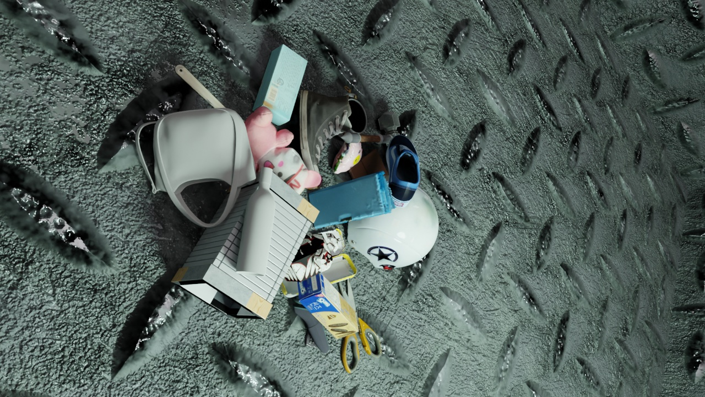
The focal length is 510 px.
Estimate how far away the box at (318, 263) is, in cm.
116.2
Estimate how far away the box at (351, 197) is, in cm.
113.0
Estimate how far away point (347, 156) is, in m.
1.239
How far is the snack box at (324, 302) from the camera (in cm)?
110.1
